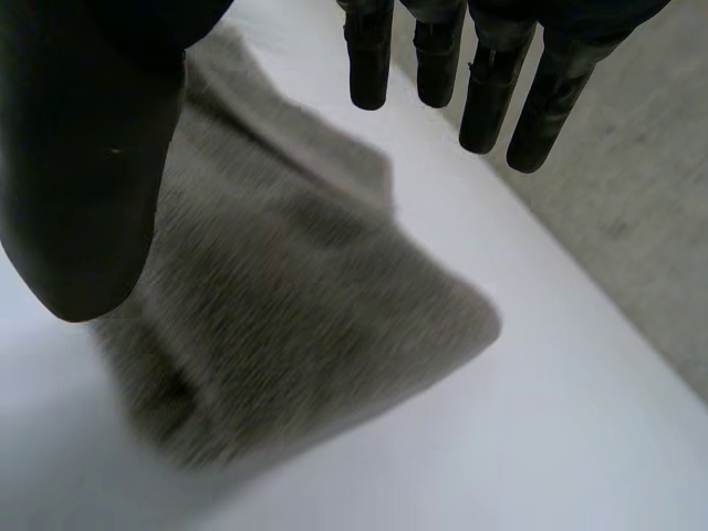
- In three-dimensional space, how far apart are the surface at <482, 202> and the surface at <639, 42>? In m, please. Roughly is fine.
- Straight line: 0.29 m.
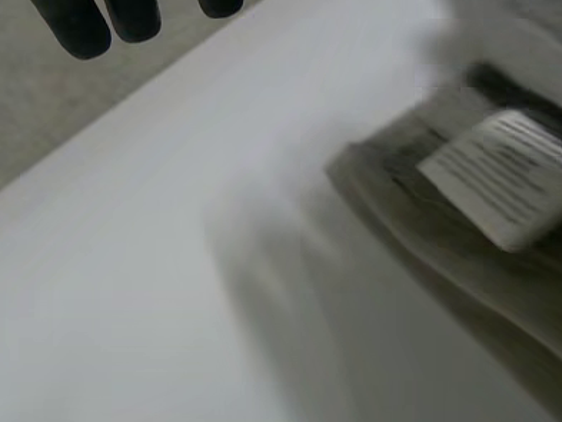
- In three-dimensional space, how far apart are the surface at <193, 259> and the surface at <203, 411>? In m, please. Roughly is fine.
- Straight line: 0.09 m.
